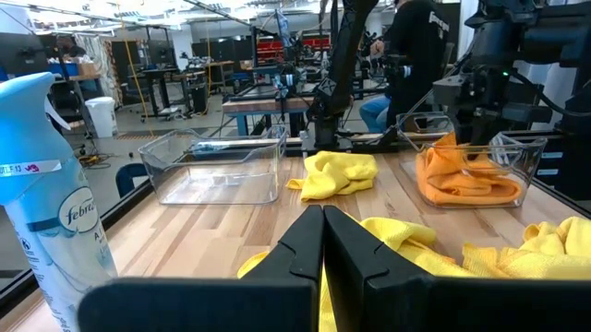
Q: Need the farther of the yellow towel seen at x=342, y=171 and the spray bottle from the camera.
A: the yellow towel
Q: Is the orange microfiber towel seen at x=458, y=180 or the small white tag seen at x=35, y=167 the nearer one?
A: the small white tag
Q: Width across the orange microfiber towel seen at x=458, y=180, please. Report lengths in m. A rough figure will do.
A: 0.09 m
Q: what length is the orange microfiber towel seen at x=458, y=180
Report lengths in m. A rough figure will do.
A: 0.14 m
